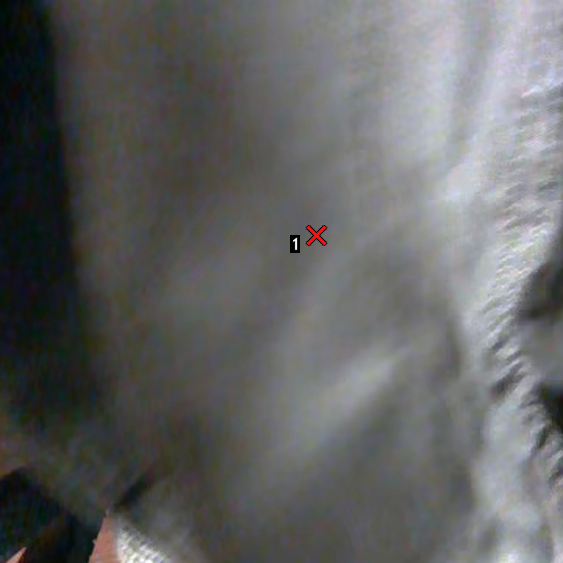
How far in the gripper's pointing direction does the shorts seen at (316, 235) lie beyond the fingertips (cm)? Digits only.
2
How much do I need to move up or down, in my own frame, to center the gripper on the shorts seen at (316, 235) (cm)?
4 up
